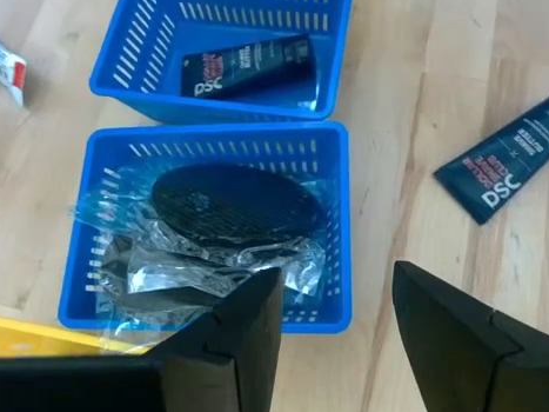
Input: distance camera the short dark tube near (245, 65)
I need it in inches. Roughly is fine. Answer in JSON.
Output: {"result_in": 11}
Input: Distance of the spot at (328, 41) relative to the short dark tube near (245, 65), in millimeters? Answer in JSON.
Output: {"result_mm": 69}
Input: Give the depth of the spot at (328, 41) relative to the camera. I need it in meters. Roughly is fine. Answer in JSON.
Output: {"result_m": 0.29}
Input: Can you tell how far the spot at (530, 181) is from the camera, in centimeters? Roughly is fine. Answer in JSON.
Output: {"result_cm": 24}
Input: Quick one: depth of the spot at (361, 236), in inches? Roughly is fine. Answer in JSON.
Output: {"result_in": 10}
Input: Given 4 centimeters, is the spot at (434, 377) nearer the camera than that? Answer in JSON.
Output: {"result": false}
